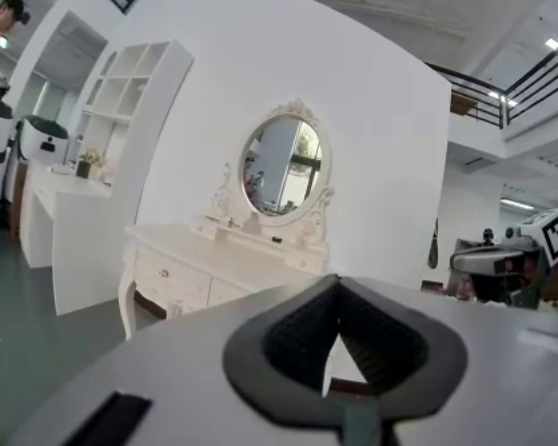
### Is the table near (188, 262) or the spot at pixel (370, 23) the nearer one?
the table near (188, 262)

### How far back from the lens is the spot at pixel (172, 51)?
45 inches

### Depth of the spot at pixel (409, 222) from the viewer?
37 inches

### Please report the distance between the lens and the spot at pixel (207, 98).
50 inches

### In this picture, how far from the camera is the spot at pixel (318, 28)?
39 inches

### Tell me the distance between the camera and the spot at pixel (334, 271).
42 inches

